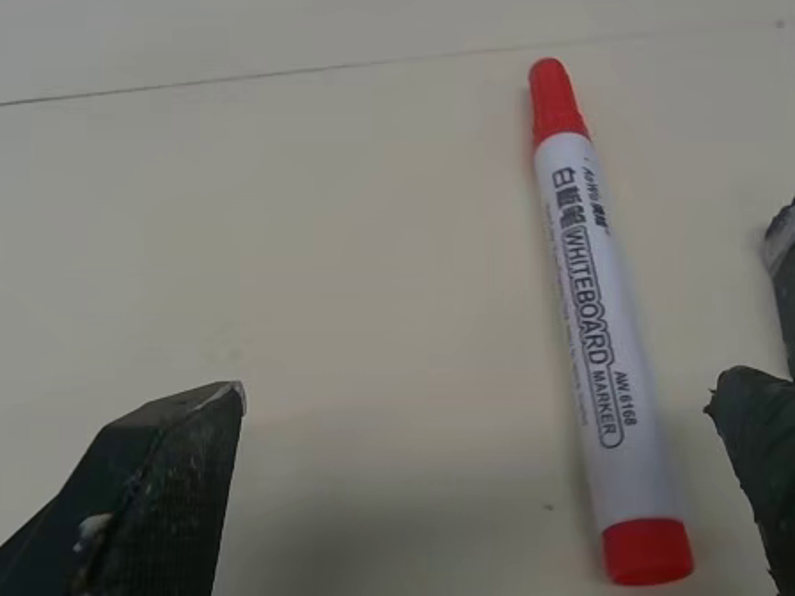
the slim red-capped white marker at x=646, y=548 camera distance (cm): 11
